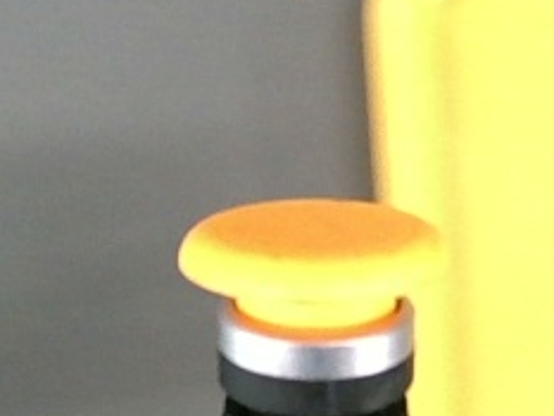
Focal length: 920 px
The true width of the yellow button at (310, 267) is 3.7 cm.
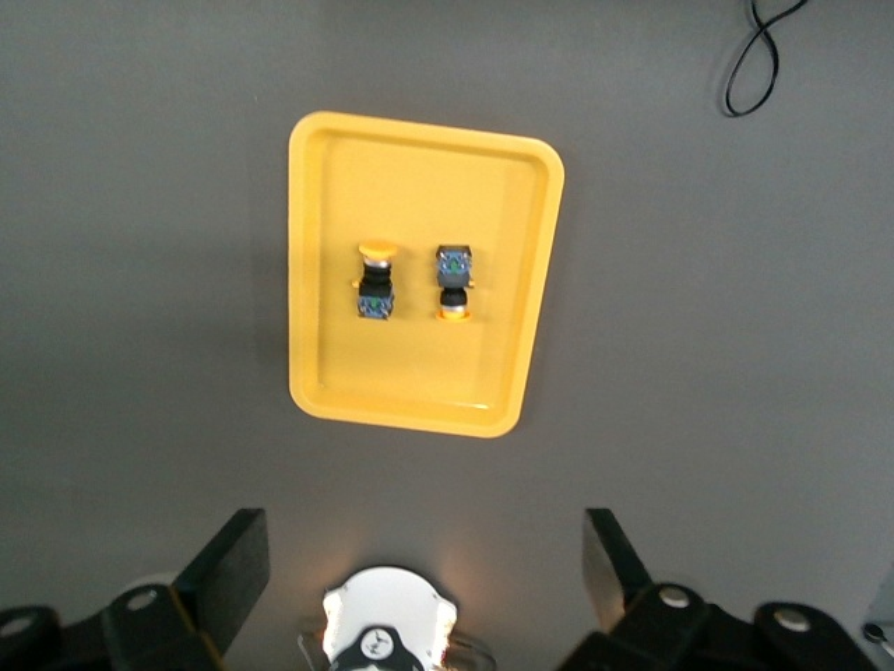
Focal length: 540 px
The true width of the yellow tray at (421, 188) is 26.6 cm.
